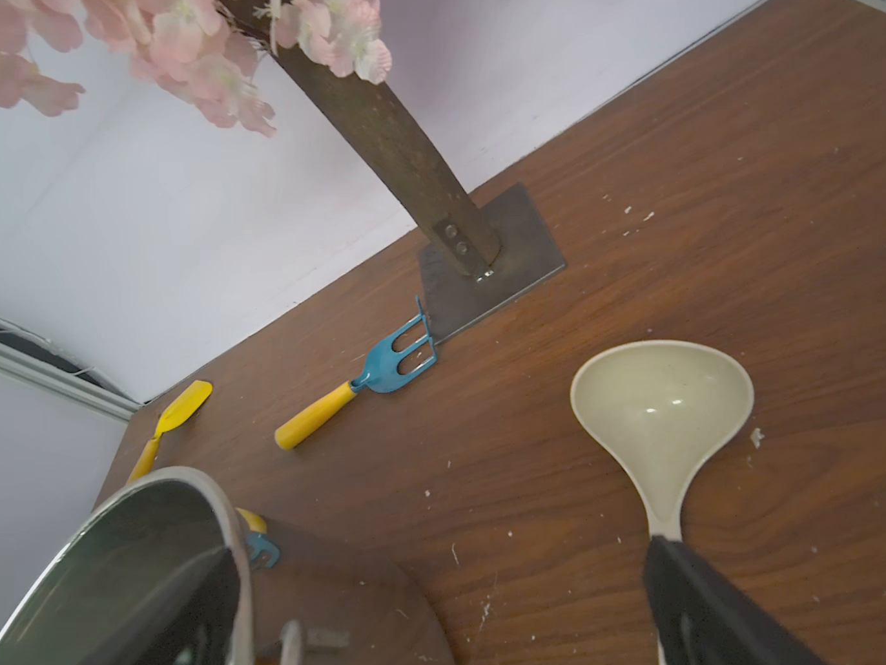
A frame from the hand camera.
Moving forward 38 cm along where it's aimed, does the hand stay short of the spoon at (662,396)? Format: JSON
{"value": false}
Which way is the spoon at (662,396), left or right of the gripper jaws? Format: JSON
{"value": "right"}
